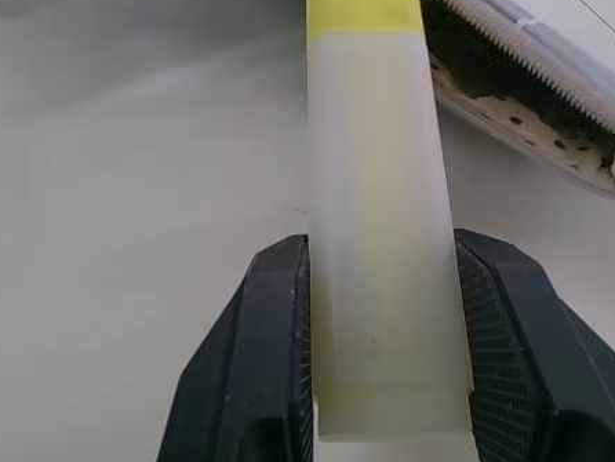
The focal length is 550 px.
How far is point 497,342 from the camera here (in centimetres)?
6.8

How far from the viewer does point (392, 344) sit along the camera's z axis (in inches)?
3.18

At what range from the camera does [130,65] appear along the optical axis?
7.75 inches

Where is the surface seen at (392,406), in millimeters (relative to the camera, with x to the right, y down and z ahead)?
(12, 25, 78)

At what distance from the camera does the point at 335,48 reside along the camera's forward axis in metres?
0.102

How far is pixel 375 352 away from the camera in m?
0.080

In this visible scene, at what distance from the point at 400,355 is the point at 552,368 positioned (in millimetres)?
24

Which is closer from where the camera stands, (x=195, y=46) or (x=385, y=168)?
(x=385, y=168)

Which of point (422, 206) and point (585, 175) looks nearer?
point (422, 206)

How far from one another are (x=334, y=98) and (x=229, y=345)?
5.2 cm

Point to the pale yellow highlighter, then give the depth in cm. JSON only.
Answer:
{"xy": [381, 196], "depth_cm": 9.0}

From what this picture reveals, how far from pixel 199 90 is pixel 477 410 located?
15.5 centimetres

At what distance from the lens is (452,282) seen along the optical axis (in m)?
0.084

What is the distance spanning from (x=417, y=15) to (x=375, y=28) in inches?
0.39

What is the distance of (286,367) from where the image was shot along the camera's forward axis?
63mm

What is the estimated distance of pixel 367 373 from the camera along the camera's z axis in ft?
0.261

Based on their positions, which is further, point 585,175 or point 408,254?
point 585,175

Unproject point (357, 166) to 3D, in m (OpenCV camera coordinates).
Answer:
(0.009, -0.011, 0.093)
